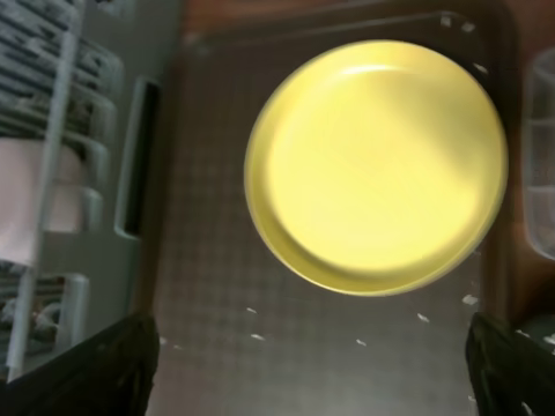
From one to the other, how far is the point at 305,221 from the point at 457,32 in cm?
18.1

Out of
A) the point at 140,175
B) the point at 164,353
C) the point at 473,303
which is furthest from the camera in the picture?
the point at 140,175

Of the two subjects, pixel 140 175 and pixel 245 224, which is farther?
pixel 140 175

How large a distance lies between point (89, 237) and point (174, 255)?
0.229 feet

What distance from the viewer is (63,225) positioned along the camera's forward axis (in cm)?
30.8

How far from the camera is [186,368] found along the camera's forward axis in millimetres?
328

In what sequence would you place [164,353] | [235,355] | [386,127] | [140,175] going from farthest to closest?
1. [140,175]
2. [164,353]
3. [235,355]
4. [386,127]

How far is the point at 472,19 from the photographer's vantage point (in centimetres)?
26.2

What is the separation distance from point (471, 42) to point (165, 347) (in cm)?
35.1

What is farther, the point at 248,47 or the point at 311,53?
the point at 248,47

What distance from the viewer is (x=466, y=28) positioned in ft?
0.865

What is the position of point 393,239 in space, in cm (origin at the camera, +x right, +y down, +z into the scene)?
(8.4, 2.3, 26.4)

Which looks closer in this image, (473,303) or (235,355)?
(473,303)

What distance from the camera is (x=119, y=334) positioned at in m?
0.086

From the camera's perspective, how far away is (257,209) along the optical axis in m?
0.300

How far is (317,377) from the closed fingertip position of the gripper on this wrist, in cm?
20.5

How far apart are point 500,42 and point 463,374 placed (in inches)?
9.07

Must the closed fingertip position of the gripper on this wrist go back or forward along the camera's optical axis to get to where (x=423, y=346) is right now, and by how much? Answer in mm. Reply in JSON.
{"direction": "forward", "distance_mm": 153}

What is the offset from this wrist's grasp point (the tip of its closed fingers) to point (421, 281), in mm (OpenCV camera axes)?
(88, 14, 146)

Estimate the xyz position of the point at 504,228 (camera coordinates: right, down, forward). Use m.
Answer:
(0.149, 0.013, 0.234)

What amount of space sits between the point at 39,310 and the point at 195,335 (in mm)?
119

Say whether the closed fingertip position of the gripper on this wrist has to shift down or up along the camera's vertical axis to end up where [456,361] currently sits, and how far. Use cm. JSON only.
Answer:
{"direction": "down", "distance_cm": 6.7}

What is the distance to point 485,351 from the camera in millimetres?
86

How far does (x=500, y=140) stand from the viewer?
0.227 meters

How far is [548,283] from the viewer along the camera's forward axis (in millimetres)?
222

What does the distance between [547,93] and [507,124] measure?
30 mm

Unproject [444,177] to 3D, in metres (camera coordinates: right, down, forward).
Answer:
(0.117, -0.021, 0.253)
